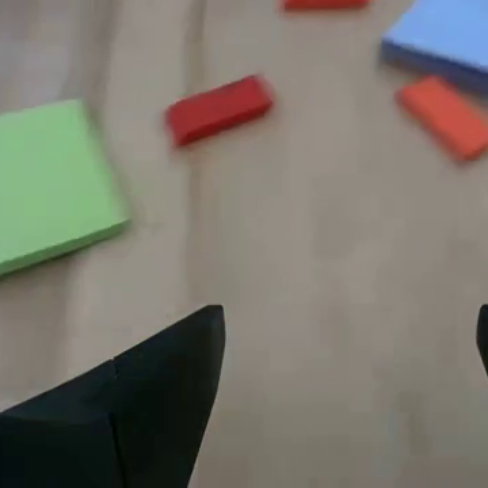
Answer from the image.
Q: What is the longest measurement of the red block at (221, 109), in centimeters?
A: 4.9 centimeters.
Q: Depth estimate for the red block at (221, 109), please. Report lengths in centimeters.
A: 20.1 centimeters.
